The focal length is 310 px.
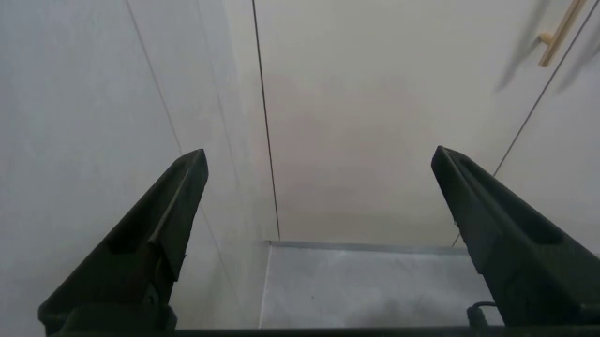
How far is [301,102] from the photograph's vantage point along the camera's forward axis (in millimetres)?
529

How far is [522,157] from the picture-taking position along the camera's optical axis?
1.967 feet

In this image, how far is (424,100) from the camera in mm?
518

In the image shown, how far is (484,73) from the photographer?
48.3cm

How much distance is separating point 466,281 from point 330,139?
0.514 meters

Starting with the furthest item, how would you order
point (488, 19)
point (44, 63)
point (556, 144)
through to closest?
1. point (556, 144)
2. point (488, 19)
3. point (44, 63)

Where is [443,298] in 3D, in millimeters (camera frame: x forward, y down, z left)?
(719, 299, -342)

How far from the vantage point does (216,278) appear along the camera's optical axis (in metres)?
0.388

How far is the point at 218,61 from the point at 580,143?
66.6 centimetres

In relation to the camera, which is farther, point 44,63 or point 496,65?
point 496,65

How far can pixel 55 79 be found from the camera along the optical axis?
0.145 meters

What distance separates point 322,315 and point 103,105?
2.117 ft

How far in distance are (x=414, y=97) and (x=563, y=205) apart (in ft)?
1.574

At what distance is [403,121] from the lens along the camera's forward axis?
0.547 meters

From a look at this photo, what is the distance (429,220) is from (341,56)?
0.463m

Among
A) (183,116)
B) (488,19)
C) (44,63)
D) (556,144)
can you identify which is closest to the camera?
(44,63)

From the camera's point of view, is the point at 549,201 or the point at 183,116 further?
the point at 549,201

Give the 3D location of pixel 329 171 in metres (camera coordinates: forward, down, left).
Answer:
(0.636, -0.001, -0.062)

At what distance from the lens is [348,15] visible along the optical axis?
1.416 ft

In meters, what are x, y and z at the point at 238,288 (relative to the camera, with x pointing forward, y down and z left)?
(0.491, 0.188, 0.098)

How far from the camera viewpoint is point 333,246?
2.649 feet

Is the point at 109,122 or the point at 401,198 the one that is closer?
the point at 109,122

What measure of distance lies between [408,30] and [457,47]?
3.28 inches
